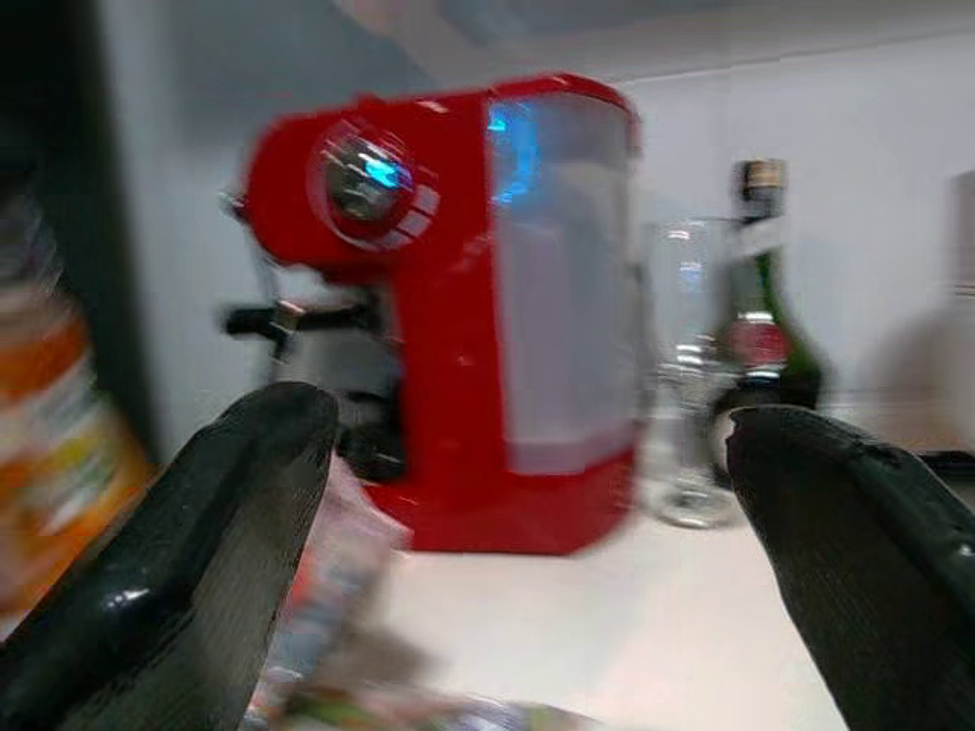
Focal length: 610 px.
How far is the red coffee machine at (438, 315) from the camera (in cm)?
36.9
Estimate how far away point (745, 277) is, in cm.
44.0
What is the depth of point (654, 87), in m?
0.519
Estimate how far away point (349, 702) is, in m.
0.199
